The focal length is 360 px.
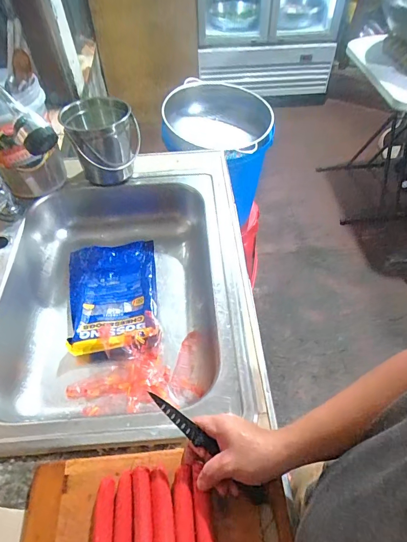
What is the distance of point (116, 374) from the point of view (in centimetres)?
71.5

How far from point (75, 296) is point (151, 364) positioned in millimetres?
257

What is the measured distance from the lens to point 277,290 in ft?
5.448

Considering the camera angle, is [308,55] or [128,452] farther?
[308,55]

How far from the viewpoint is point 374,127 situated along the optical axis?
7.797 ft

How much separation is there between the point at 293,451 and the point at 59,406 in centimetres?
44.3

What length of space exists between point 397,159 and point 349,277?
0.811m

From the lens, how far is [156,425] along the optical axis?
0.528 metres

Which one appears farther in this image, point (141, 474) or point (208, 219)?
point (208, 219)

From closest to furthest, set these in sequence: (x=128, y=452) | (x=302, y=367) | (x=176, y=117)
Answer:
(x=128, y=452) → (x=176, y=117) → (x=302, y=367)

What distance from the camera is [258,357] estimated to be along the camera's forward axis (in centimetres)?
59.7

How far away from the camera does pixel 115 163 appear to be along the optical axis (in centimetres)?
84.4

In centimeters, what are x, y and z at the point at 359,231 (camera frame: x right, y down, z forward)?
(78.4, -19.8, 180.1)

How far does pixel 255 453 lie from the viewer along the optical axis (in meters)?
0.425

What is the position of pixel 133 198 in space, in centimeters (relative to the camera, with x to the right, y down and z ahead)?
(-17.4, -18.0, 88.8)

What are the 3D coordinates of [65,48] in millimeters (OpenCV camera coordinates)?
(-610, -986, 1581)

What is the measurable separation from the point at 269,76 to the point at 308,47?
1.655 feet

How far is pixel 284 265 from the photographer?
68.13 inches

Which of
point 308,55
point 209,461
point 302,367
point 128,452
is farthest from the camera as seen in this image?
point 308,55

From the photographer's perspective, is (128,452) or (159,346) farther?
(159,346)

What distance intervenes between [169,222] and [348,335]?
1051 millimetres

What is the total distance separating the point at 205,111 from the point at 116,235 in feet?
1.898

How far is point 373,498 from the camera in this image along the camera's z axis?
0.904 feet
